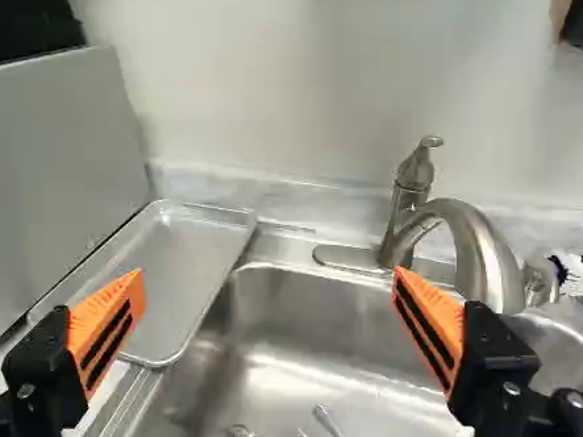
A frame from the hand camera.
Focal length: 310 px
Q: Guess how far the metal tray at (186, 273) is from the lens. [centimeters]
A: 50.4 centimeters from the camera.
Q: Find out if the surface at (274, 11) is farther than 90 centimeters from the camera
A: No.
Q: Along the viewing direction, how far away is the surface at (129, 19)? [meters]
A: Looks like 0.498 meters.
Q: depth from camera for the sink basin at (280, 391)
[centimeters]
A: 56.5 centimeters.
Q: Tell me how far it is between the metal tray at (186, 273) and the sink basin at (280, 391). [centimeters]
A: 27.1 centimeters
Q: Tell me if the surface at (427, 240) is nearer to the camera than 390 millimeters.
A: No.
